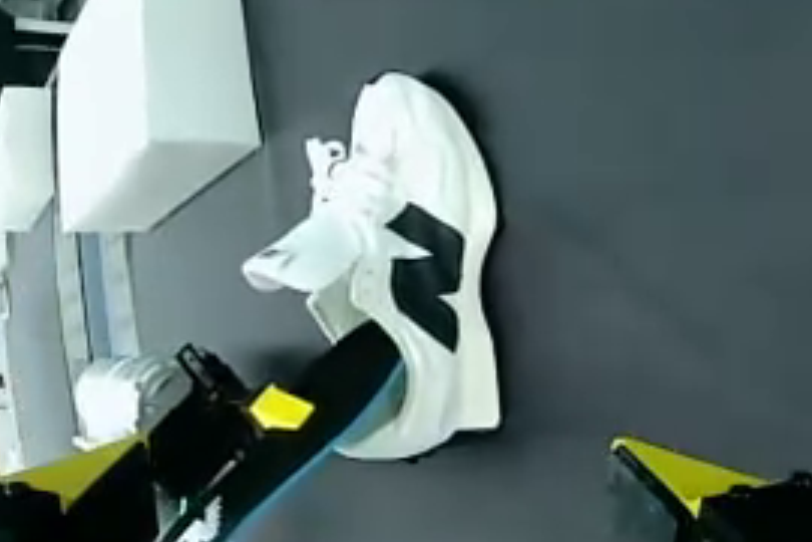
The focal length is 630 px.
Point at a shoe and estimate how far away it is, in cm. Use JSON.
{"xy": [386, 248], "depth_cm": 43.1}
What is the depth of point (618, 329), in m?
0.39
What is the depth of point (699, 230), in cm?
34.8
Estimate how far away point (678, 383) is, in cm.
35.5
